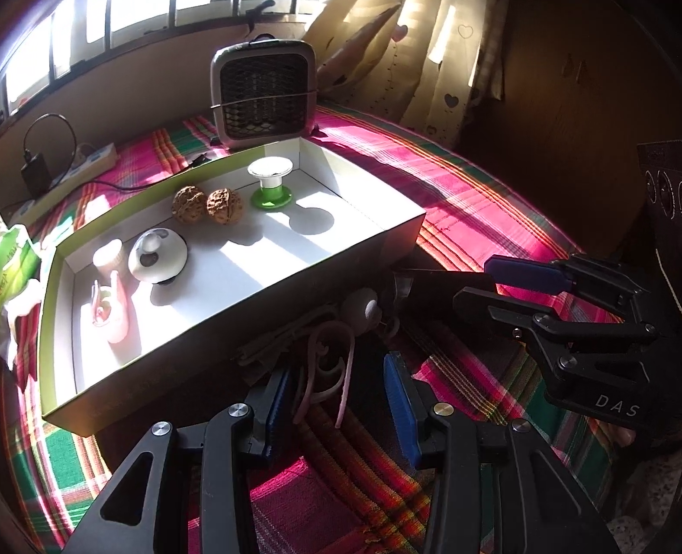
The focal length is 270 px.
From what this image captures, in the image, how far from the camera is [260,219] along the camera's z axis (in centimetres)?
19.2

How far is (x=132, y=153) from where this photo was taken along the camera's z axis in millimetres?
297

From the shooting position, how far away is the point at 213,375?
11.6cm

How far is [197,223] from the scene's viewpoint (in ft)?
0.60

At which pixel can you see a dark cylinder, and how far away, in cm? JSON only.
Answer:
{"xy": [443, 284], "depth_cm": 13.5}

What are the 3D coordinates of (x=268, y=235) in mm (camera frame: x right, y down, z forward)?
(-50, -29, 180)

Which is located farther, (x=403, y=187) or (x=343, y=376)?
(x=403, y=187)

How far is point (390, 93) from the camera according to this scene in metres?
0.61

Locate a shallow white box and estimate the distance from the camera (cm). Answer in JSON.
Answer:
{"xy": [385, 232], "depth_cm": 13.8}

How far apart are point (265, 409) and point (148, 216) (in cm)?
18.8

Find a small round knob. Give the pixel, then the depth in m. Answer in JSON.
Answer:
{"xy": [361, 308], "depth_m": 0.130}

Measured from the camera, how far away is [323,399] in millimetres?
115

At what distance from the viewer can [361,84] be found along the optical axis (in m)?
0.61

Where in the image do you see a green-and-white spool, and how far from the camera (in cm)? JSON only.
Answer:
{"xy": [270, 182], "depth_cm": 18.9}

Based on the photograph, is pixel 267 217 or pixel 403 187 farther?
pixel 403 187

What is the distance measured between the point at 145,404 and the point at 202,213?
5.35 inches

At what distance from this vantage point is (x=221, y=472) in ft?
0.16

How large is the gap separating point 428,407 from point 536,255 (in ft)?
0.71

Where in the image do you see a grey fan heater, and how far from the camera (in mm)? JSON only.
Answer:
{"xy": [264, 91], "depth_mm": 228}

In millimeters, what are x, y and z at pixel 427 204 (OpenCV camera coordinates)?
(79, -67, 230)

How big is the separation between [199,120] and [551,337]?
56.1 centimetres

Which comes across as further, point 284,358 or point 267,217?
point 267,217
